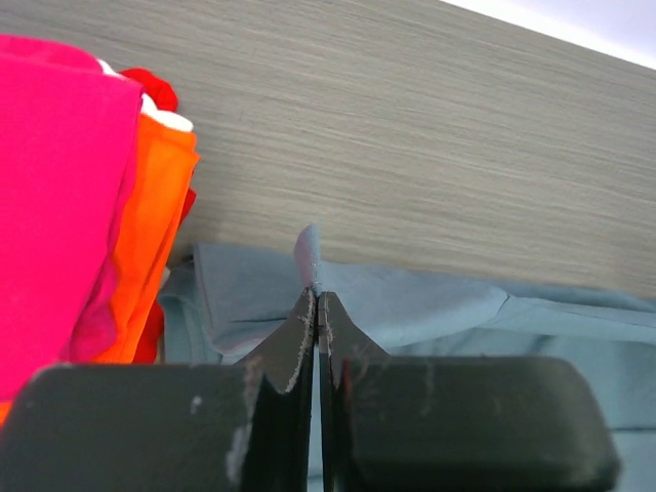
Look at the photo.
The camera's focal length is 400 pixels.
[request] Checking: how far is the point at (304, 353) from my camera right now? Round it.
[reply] Approx. 9cm.
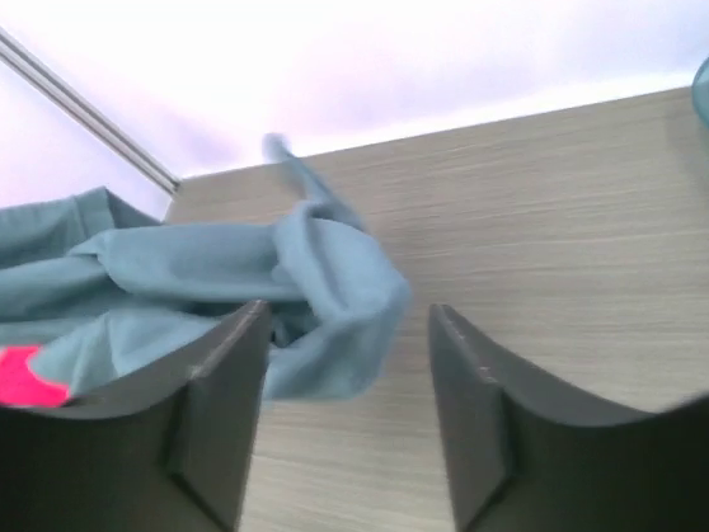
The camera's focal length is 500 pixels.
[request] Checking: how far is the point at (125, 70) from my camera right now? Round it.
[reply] Approx. 77cm.
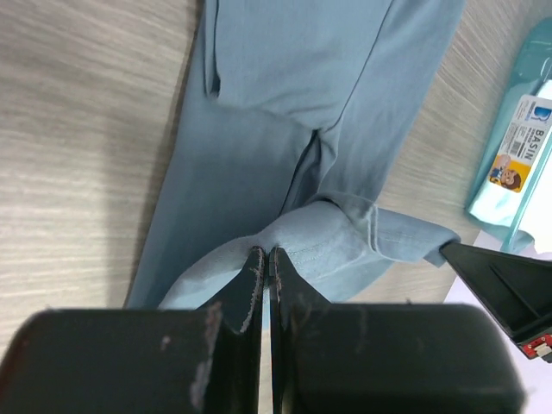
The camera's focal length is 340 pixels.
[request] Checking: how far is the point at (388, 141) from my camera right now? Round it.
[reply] Approx. 34cm.
